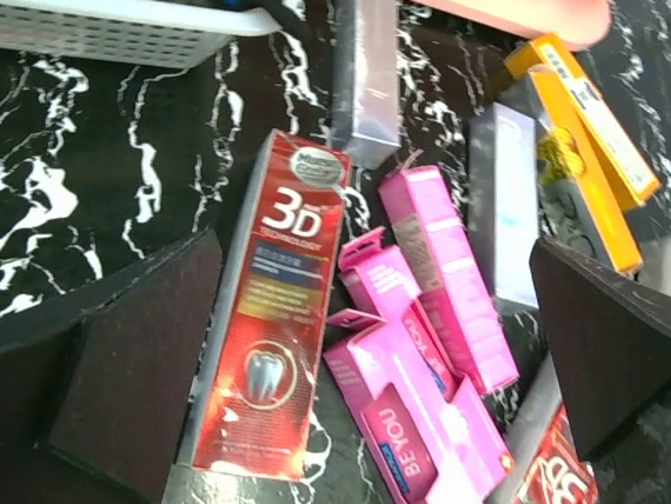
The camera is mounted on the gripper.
| forward gap from fingertips along the approach axis to the silver-grey box at column 365, row 131 | 18.2 cm. |
